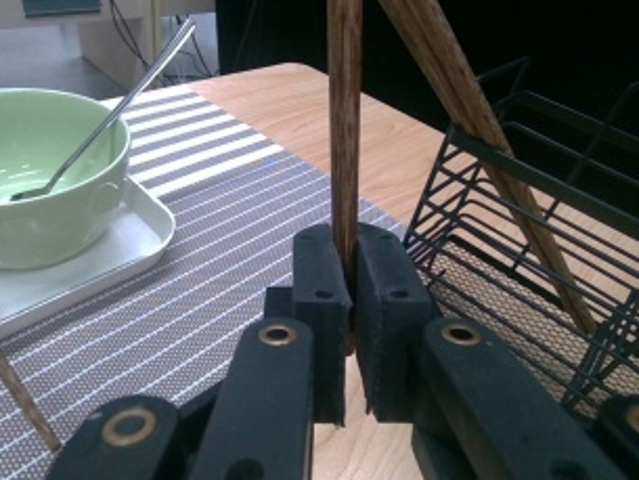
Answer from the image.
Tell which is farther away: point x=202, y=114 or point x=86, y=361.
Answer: point x=202, y=114
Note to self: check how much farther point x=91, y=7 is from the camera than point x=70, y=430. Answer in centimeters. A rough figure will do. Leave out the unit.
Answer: 109
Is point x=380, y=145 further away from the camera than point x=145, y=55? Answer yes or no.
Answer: no
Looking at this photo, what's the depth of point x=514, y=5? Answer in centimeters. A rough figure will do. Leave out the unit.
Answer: 85
